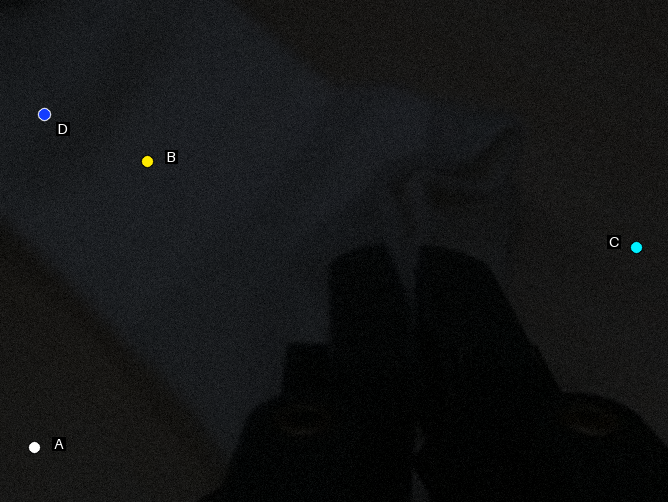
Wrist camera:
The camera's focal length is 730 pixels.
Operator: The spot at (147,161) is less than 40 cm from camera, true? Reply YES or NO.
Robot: YES.
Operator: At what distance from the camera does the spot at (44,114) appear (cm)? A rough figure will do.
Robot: It's 19 cm away.
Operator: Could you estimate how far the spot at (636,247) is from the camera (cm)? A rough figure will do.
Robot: It's 17 cm away.
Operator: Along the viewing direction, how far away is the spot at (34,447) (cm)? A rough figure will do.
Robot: 17 cm.
